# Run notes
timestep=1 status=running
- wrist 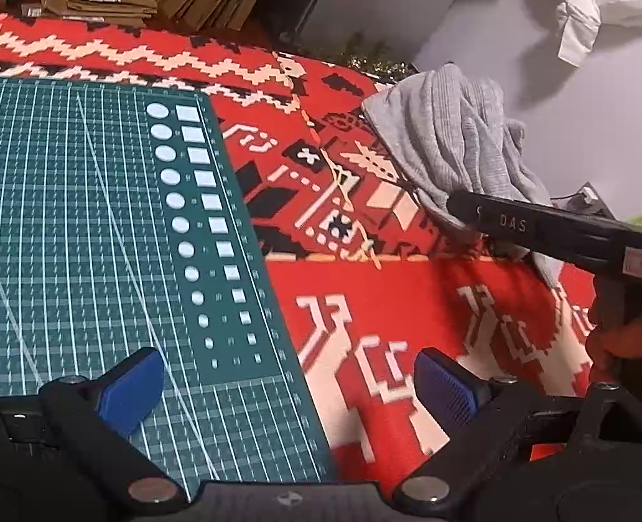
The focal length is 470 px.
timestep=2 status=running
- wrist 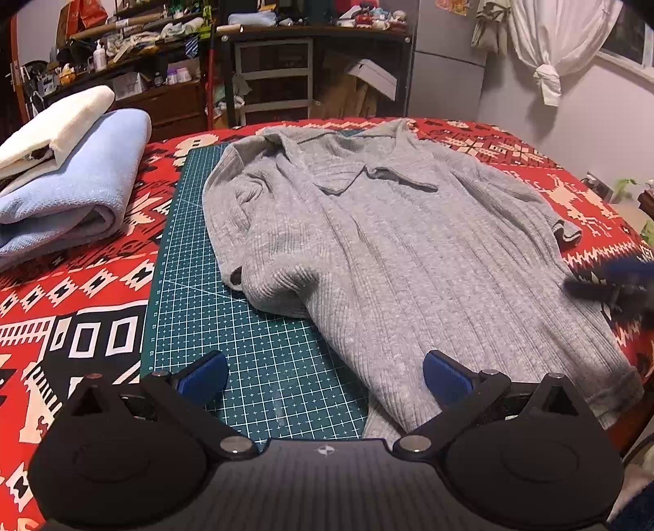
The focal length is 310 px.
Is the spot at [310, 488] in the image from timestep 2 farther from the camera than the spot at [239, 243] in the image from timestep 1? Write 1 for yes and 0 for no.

0

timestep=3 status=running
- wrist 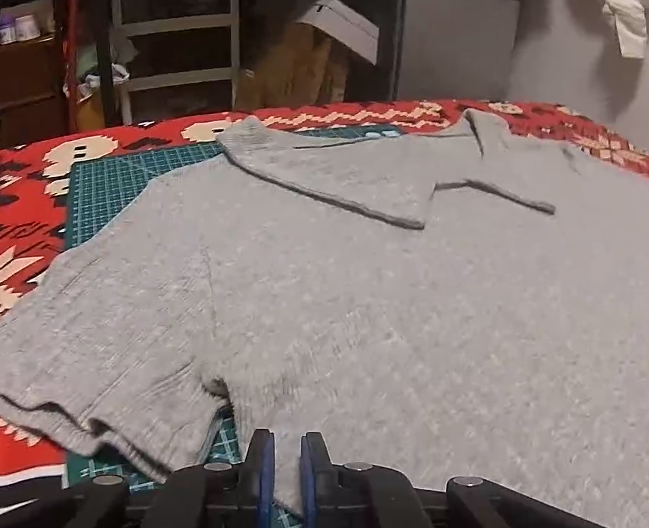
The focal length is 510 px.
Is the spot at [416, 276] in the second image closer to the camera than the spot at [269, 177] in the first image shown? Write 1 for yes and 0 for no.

1

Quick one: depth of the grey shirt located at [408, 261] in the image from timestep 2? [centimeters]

~21.6 cm.

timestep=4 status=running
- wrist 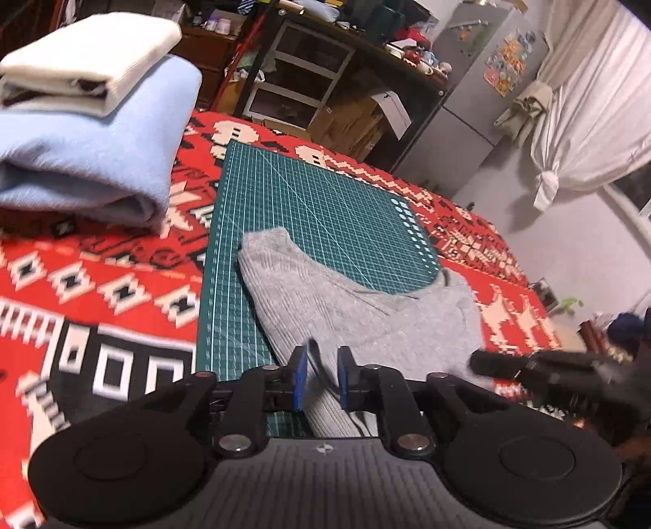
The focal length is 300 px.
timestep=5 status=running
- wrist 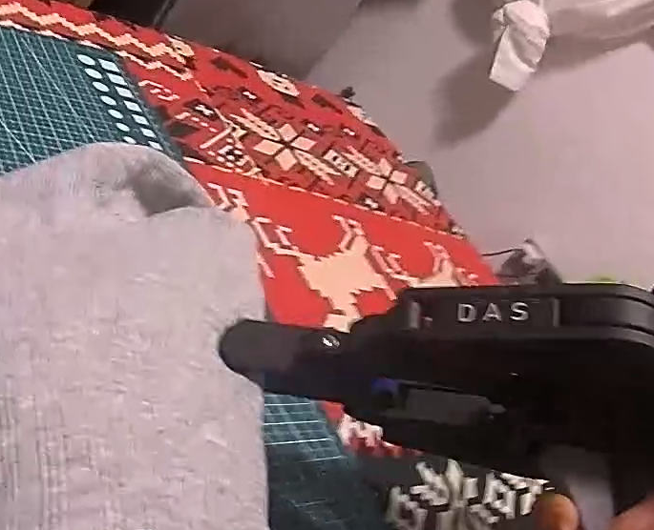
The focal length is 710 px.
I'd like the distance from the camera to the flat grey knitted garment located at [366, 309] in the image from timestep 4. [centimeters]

~25.2 cm.

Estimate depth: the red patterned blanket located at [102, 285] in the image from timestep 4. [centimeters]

~17.0 cm.

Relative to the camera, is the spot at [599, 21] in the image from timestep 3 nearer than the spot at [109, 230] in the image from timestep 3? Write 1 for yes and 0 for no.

0

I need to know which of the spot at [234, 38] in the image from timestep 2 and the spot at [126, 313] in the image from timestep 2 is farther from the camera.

The spot at [234, 38] in the image from timestep 2.

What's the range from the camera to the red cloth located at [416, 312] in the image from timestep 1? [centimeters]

~25.4 cm.

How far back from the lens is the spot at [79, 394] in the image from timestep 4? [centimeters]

~12.3 cm.

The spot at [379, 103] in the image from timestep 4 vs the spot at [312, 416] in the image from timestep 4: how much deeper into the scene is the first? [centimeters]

~123.1 cm.

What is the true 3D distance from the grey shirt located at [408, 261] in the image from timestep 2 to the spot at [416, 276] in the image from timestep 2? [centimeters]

~1.6 cm.

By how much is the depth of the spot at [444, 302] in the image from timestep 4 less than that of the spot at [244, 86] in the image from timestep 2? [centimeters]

113.1 cm.

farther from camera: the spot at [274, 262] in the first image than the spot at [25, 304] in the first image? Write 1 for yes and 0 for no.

1

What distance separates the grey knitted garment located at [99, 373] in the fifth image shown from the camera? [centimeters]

~21.3 cm.

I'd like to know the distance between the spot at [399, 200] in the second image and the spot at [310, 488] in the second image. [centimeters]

~26.7 cm.

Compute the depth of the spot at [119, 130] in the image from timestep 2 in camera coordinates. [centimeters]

~29.1 cm.

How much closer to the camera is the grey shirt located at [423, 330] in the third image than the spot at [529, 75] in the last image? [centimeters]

139.7 cm.

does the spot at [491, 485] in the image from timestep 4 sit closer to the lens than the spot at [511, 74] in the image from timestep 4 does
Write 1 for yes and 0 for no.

1

